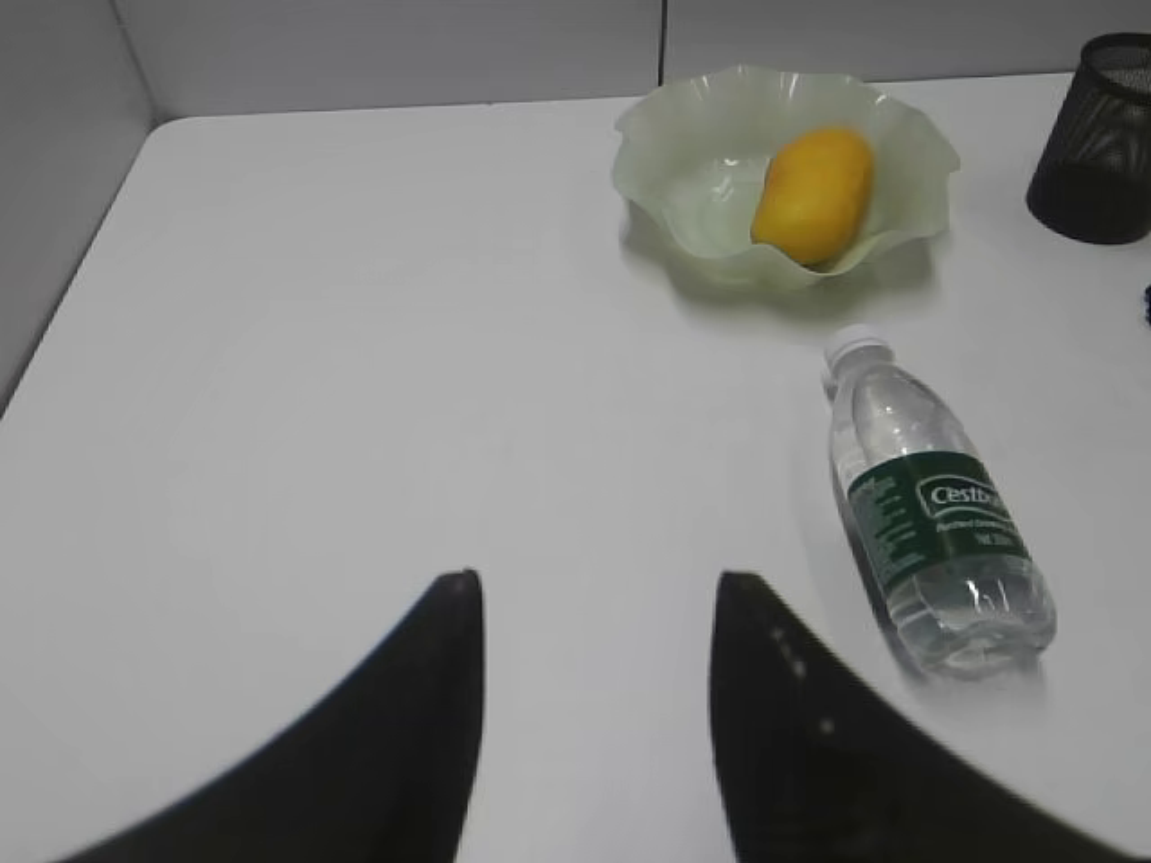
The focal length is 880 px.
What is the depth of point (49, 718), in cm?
36.1
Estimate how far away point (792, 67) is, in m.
0.69
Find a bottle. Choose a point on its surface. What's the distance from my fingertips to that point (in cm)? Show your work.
Where the fingertips would meet: at (595, 660), depth ≈ 12.0 cm
Bottle: at (957, 576), depth ≈ 34.1 cm
Forward = object depth − fingertip depth = 34.1 − 12.0 = 22.1 cm
Right of the fingertips ≈ 14.4 cm
Down from the fingertips ≈ 3.3 cm
Distance = √(forward² + right² + down²) = √(22.1² + 14.4² + 3.3²) = 26.6 cm
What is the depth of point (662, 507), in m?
0.42
